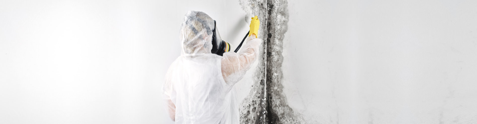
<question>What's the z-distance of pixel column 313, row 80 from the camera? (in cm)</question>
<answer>210.0 centimetres</answer>
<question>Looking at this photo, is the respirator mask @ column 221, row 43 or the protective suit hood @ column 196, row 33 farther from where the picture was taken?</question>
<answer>The respirator mask</answer>
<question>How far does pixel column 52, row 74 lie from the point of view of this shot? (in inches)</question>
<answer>51.1 inches</answer>
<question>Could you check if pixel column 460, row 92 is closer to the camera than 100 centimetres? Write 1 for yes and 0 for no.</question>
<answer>0</answer>
